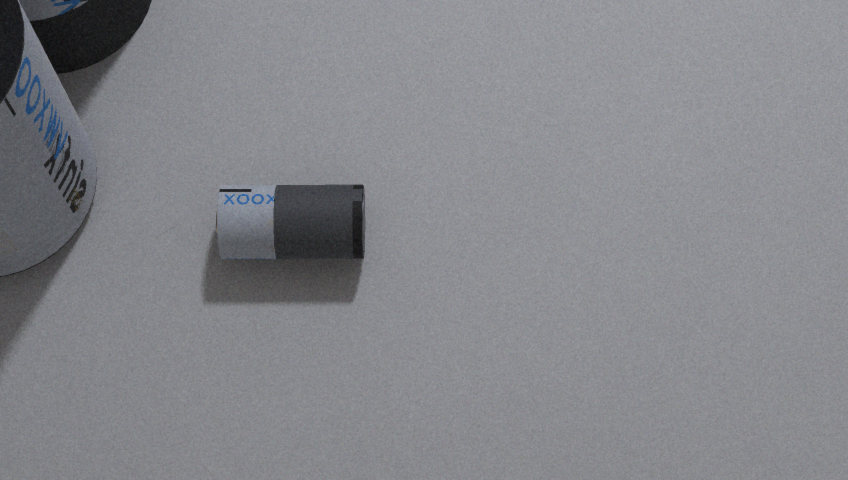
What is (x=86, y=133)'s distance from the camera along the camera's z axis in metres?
0.497

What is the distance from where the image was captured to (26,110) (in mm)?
416

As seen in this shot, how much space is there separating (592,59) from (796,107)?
0.078 m

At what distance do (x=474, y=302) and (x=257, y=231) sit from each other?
0.080m

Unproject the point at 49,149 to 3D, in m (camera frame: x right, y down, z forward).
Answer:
(-0.119, -0.029, 0.443)

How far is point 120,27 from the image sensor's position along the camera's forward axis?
20.23 inches

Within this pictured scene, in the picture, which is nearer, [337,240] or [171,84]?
[337,240]

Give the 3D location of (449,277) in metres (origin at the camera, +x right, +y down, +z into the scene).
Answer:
(0.009, 0.013, 0.493)

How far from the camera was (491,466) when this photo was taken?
470mm

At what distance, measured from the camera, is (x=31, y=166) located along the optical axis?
43.6cm

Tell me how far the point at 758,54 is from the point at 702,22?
0.080 feet

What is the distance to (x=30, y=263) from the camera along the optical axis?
485 millimetres

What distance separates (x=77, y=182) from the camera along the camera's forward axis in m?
0.476

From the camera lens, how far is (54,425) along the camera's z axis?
18.62 inches

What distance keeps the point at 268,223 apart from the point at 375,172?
5.3 centimetres

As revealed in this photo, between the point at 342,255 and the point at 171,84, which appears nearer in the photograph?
the point at 342,255

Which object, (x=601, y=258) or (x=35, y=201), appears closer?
(x=35, y=201)

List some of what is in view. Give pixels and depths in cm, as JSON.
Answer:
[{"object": "battery", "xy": [291, 221], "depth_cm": 47.3}]
